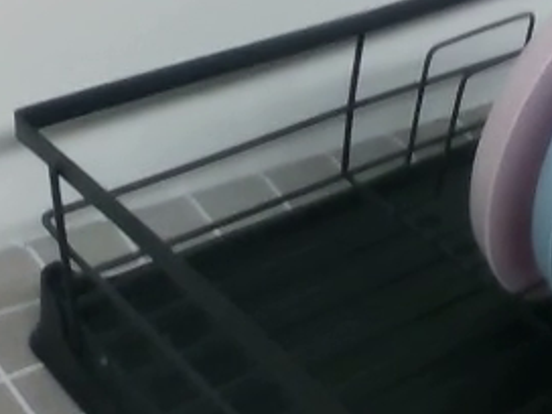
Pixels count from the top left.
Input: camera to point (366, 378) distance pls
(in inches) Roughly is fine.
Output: 23 inches
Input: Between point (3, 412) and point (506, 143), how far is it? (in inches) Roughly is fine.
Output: 10 inches
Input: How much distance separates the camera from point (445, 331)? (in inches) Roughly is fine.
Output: 24 inches
